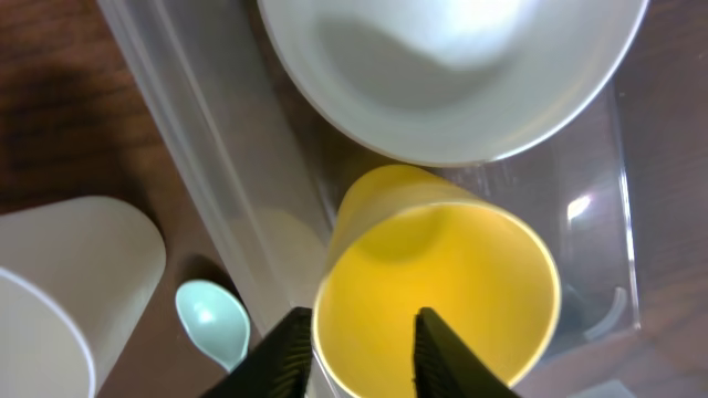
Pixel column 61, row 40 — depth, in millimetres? Around 154 mm.
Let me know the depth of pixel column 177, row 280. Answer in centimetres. Around 19 cm.
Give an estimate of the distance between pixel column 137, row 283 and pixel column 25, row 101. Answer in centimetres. Around 10 cm.
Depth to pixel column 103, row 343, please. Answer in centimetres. Around 11 cm.
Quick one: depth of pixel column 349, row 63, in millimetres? Around 166 mm.
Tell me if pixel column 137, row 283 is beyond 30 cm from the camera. Nope.
